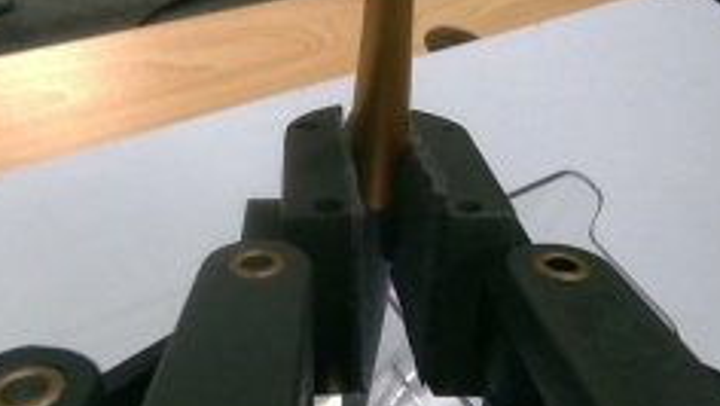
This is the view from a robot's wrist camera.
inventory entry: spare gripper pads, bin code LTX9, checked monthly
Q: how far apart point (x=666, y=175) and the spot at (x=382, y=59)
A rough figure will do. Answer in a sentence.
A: The distance separating point (x=666, y=175) and the spot at (x=382, y=59) is roughly 35 centimeters.
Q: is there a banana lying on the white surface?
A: no, there isn't
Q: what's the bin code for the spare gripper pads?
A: LTX9
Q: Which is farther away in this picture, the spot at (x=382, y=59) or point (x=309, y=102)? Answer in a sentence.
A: Between the spot at (x=382, y=59) and point (x=309, y=102), the greater distance from the camera belongs to point (x=309, y=102).
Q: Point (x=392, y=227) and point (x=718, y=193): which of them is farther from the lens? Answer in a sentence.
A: Comparing how far point (x=392, y=227) and point (x=718, y=193) are from the camera, the farther is point (x=718, y=193).
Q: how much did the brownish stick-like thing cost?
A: can't tell from the photo
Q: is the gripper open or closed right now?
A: mostly closed, around something
